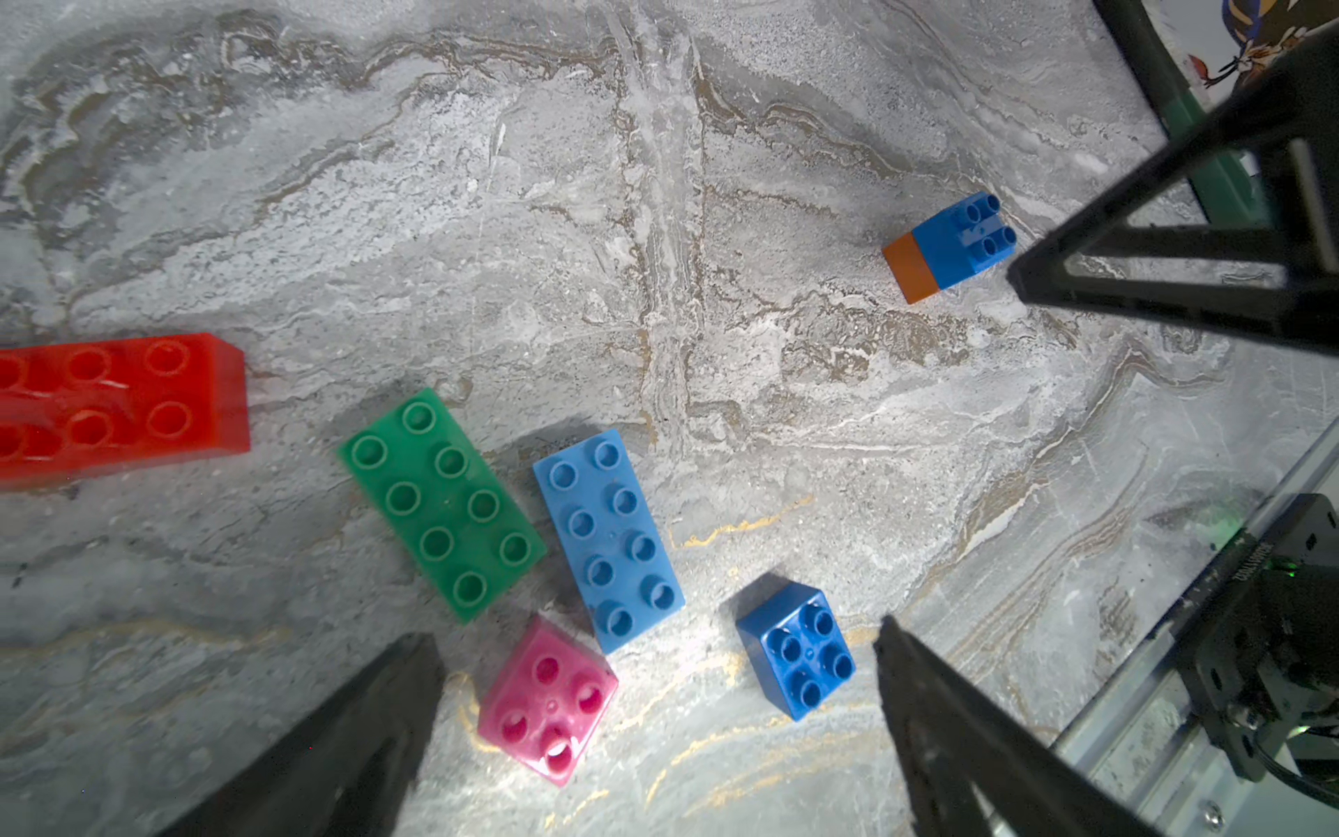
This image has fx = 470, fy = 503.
Input: The pink brick at x=541, y=710: how wide (metres)?
Output: 0.034 meters
Input: I need the length of the green brick at x=415, y=463. [metres]
Output: 0.062 meters
Input: how wide is the blue brick at x=588, y=480, more than 0.07 meters?
Output: no
Input: Where along the depth axis is the green brick at x=415, y=463, counting from the camera (metres)?
Output: 0.144 meters
Input: Estimate the true distance between the blue brick at x=588, y=480 and the pink brick at x=541, y=710. [metres]
Output: 0.066 meters
Input: distance camera the pink brick at x=541, y=710
[metres]
Output: 0.143 meters
